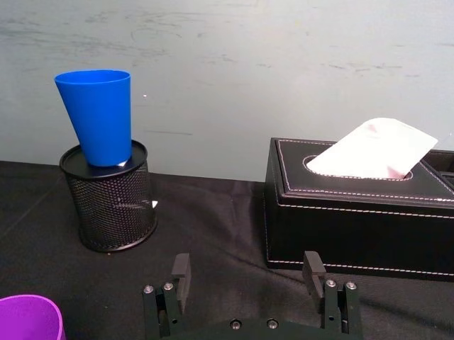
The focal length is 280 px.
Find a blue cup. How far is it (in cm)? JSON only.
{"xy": [95, 95], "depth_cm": 22.7}
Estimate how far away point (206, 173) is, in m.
0.748
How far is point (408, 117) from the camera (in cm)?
61.6
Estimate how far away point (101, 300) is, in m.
0.251
